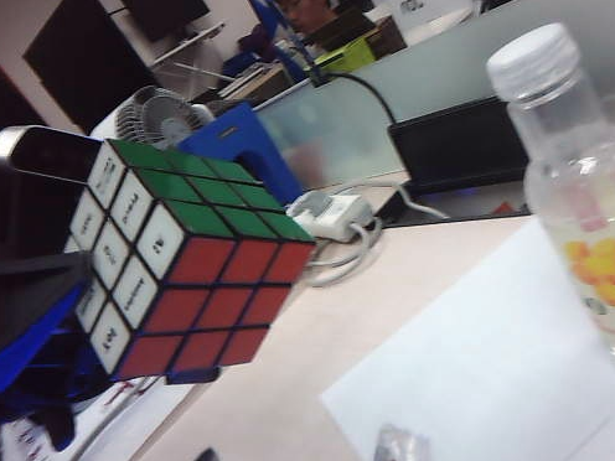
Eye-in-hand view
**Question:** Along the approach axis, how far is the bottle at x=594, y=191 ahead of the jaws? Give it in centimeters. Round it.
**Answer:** 19

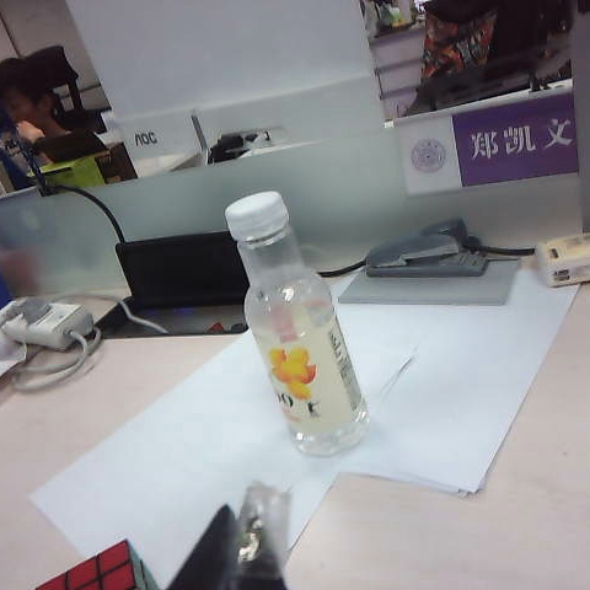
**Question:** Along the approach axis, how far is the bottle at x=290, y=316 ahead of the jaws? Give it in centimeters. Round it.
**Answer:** 25

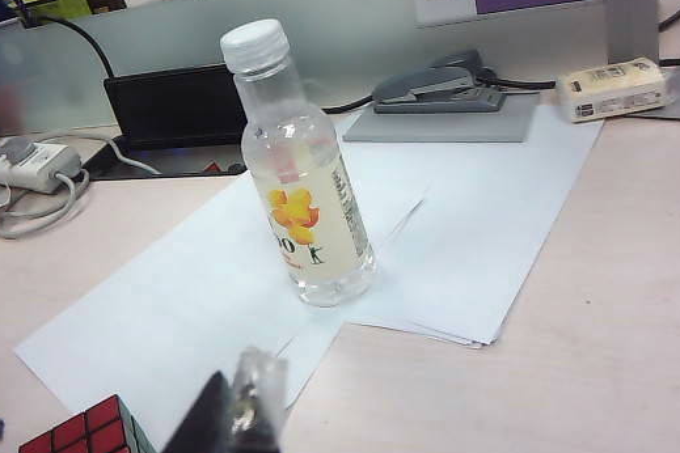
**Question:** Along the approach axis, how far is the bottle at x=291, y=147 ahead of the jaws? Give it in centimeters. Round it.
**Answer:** 26

